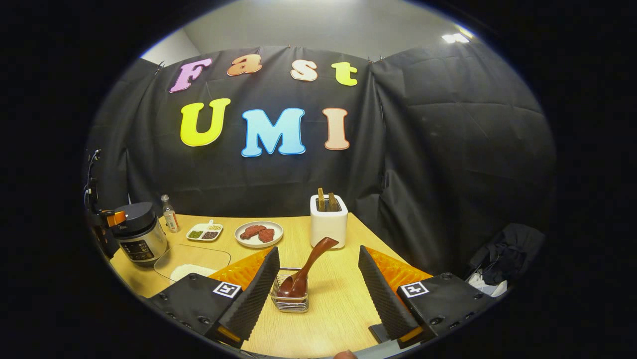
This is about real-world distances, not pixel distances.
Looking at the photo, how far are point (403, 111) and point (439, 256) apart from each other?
41.92 inches

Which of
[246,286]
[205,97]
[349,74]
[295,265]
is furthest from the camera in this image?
[349,74]

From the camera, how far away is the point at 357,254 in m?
0.48

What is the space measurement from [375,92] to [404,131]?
42.1 centimetres

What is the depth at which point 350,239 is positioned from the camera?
0.59 meters

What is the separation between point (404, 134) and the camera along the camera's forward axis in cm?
88.9

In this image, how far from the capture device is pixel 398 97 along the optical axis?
2.844 ft

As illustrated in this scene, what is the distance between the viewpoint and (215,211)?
78.1cm

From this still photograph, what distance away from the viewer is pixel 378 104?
3.217 ft

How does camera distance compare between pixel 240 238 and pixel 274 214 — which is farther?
pixel 274 214

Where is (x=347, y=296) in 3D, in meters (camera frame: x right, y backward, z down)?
(0.068, -0.296, 0.318)

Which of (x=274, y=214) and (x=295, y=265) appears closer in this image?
(x=295, y=265)

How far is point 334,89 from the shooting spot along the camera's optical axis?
2.951 ft

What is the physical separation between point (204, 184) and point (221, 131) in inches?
13.70

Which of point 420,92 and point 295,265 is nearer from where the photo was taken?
point 295,265

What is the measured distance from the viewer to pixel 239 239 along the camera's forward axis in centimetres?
54.2

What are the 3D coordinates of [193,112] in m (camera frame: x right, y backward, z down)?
(-0.728, -0.617, -0.460)

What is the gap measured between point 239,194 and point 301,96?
0.75 meters

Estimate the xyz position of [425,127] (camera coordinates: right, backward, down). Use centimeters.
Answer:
(62.7, -74.7, -36.8)

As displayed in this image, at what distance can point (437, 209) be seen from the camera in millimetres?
719

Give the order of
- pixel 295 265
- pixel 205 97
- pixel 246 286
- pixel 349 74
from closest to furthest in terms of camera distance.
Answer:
pixel 246 286 → pixel 295 265 → pixel 205 97 → pixel 349 74

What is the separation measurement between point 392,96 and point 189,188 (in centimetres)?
148.7

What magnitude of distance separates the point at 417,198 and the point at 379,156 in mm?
400
